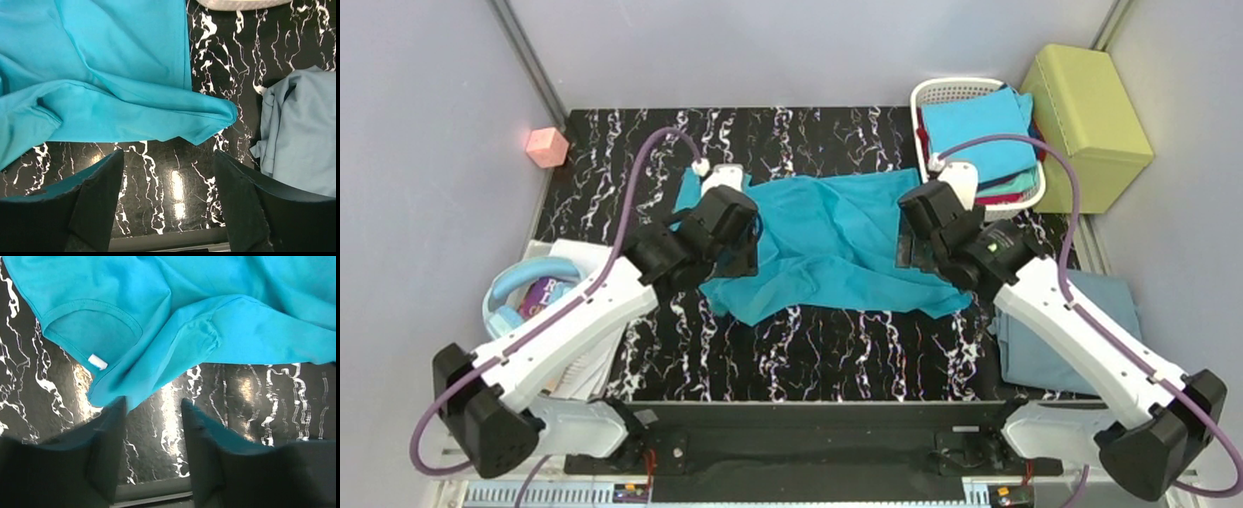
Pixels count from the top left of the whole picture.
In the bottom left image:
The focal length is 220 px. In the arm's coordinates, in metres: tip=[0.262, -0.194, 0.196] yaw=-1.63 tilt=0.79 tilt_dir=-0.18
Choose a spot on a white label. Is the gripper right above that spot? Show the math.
White label: at (95, 361)
Going straight down, the gripper lands at: (141, 381)
Error right in the image ~ -0.064 m
Error up in the image ~ 0.025 m
Image right, in the arm's axes = (cos(yaw), sin(yaw)) = (cos(-1.63), sin(-1.63)) = (-0.059, -0.998)
Image up, in the arm's axes = (-sin(yaw), cos(yaw)) = (0.998, -0.059)
Move = error right * image right + error up * image up = -0.064 * (-0.059, -0.998) + 0.025 * (0.998, -0.059) = (0.029, 0.062) m
Target = tip + move = (0.262, -0.194) + (0.029, 0.062) = (0.291, -0.132) m
Distance to move = sqrt(0.029**2 + 0.062**2) = 0.068 m
Lined up (within 0.02 m)? 0.068 >= 0.02, so no
